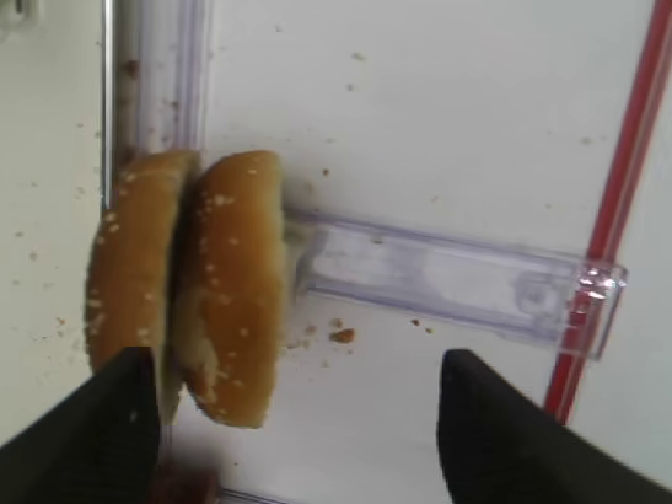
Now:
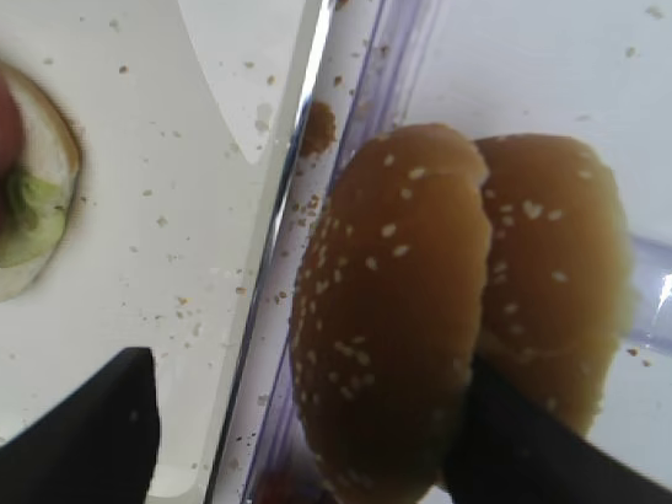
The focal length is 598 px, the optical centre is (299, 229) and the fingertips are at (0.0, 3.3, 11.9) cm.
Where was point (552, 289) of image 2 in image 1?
[230, 250]
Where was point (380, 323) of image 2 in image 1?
[107, 280]
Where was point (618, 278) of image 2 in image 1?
[270, 239]
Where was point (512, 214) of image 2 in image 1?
[210, 204]
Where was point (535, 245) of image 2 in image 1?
[220, 222]
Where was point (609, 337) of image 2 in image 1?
[271, 279]
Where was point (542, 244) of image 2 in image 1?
[223, 221]
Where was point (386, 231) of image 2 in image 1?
[109, 218]
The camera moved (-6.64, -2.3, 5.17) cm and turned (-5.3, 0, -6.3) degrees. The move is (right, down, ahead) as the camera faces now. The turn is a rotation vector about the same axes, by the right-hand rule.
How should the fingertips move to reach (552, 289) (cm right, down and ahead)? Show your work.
Same point in image 1: (230, 250)
Lens distortion: small
Without the rotation = (230, 250) rotated by (5.3, 0, 6.3) degrees = (231, 187)
Shift in x = 231 - 552 = -321 px
Pixels from centre = 231 - 299 = -68 px
Depth = (focal length * move right - pixels from centre * move ahead) / shift = (598 * (-6.64) - (-68) * 5.17) / (-321) = (-3970.72 - (-351.56)) / (-321) = -3619.16 / (-321) = 11.3 cm
Right of the camera = (x - centre x) * depth / focal length = (552 - 299) * 11.3 / 598 = 4.8 cm
Down from the camera = (y - centre y) * depth / focal length = (289 - 229) * 11.3 / 598 = 1.1 cm
Offset = (right, down, depth) - fingertips = (4.8, 1.1, 11.3) - (0.0, 3.3, 11.9) = (4.8, -2.2, -0.6) cm
Would closing now pinch that exact spot? no
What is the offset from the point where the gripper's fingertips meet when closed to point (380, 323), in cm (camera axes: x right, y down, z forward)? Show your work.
Same point in image 1: (107, 280)
Lens distortion: small
Without the rotation = (107, 280) rotated by (5.3, 0, 6.3) degrees = (106, 203)
Shift in x = 106 - 380 = -274 px
Pixels from centre = 106 - 299 = -193 px
Depth = (focal length * move right - pixels from centre * move ahead) / shift = (598 * (-6.64) - (-193) * 5.17) / (-274) = (-3970.72 - (-997.81)) / (-274) = -2972.91 / (-274) = 10.9 cm
Right of the camera = (x - centre x) * depth / focal length = (380 - 299) * 10.9 / 598 = 1.5 cm
Down from the camera = (y - centre y) * depth / focal length = (323 - 229) * 10.9 / 598 = 1.7 cm
Offset = (right, down, depth) - fingertips = (1.5, 1.7, 10.9) - (0.0, 3.3, 11.9) = (1.5, -1.6, -1.0) cm
Would closing now pinch that exact spot? no
